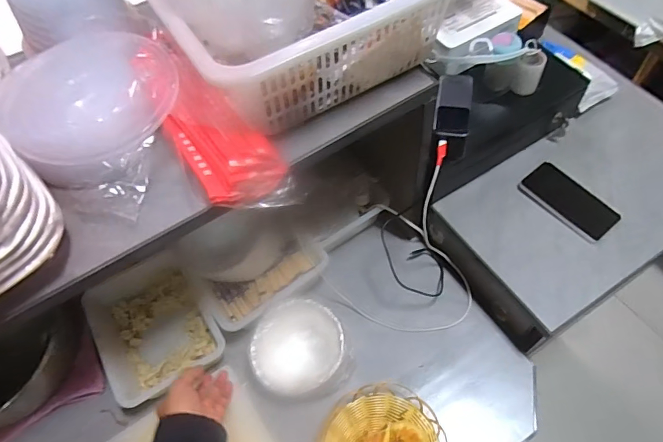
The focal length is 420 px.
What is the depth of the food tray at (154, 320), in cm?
73.1
